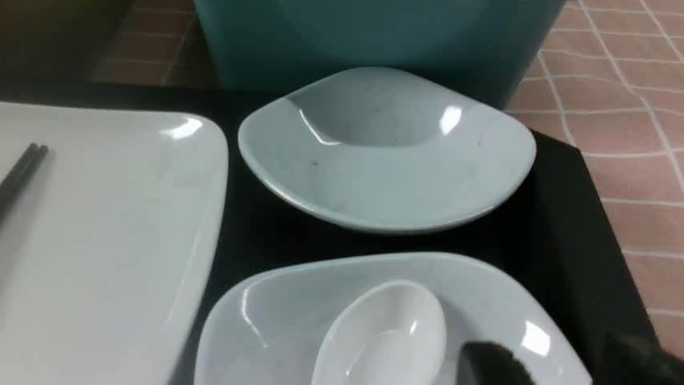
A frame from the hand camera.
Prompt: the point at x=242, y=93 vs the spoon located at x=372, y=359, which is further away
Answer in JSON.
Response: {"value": "point at x=242, y=93"}

